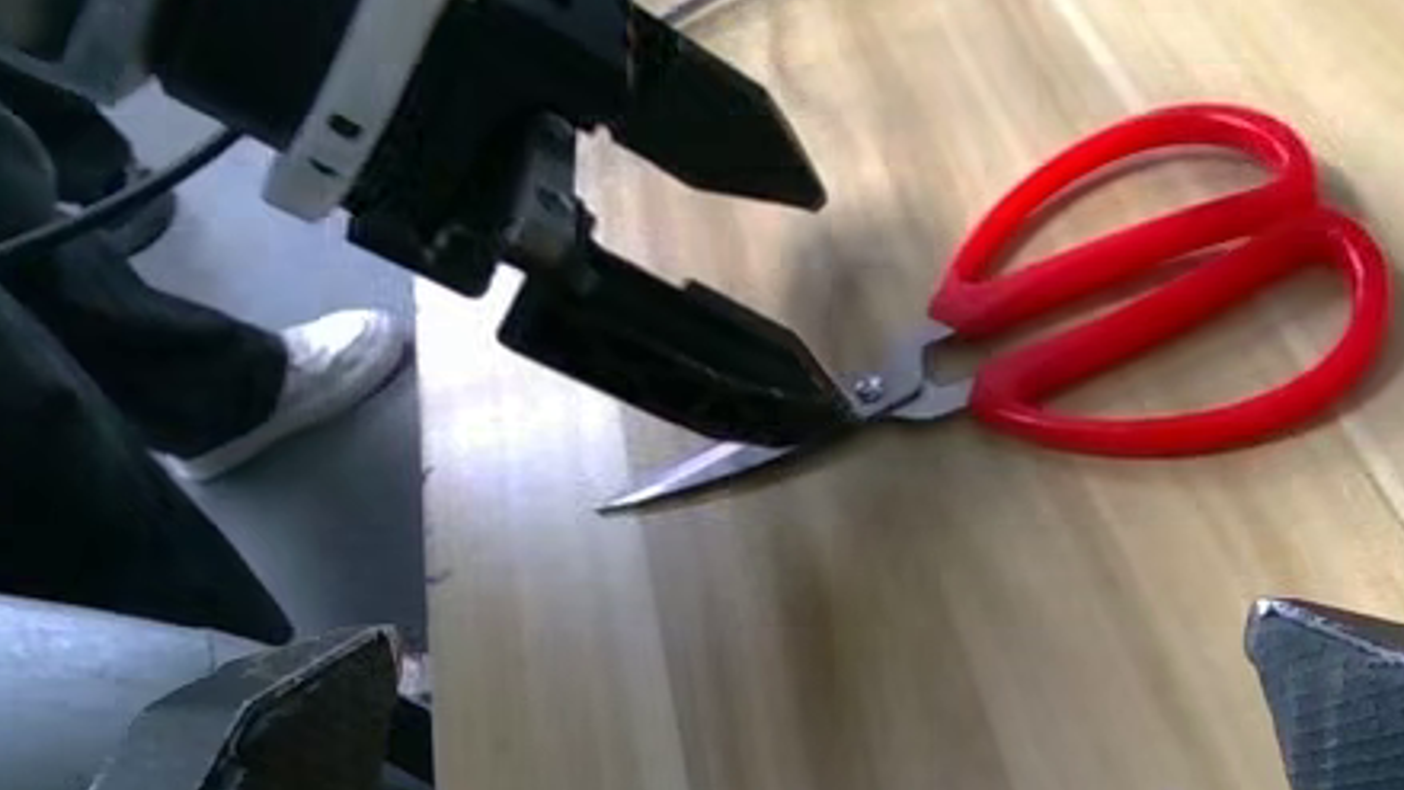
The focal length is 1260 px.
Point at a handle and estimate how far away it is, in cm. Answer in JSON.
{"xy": [1009, 391], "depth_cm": 25.6}
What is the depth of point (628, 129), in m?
0.279
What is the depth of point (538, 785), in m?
0.253
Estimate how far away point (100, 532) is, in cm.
88.9
